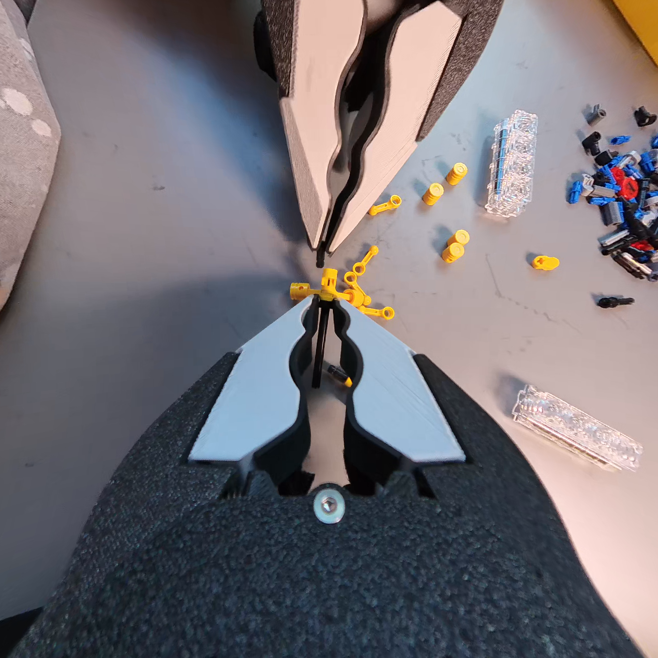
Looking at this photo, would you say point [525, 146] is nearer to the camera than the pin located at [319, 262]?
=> No.
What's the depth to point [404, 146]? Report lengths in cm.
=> 12.5 cm.
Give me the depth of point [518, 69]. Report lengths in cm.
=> 21.5 cm.
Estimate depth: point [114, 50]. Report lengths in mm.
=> 170 mm.
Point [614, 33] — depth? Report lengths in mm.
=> 236 mm.
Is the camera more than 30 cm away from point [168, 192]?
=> No.
